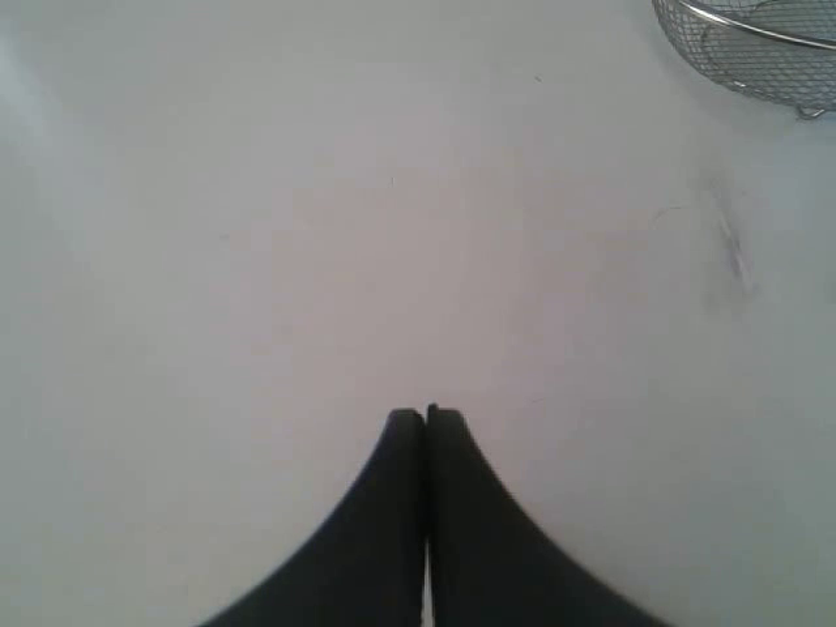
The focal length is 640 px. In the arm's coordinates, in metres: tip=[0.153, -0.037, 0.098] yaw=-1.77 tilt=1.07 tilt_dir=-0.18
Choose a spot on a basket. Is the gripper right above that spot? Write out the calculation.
Basket: at (758, 52)
Where the gripper would land: (426, 613)
Gap right in the picture ≈ 0.162 m
Gap up in the picture ≈ 0.238 m
Picture right, in the arm's axes = (cos(yaw), sin(yaw)) = (cos(-1.77), sin(-1.77)) = (-0.198, -0.980)
Picture up, in the arm's axes = (-sin(yaw), cos(yaw)) = (0.980, -0.198)
Move = gap right × picture right + gap up × picture up = 0.162 × (-0.198, -0.980) + 0.238 × (0.980, -0.198) = (0.201, -0.206) m
New position = tip + move = (0.153, -0.037) + (0.201, -0.206) = (0.354, -0.243) m
Length of the move = √(0.201² + (-0.206)²) = 0.288 m
Lined up (within 0.02 m)? 0.288 ≥ 0.02, so no
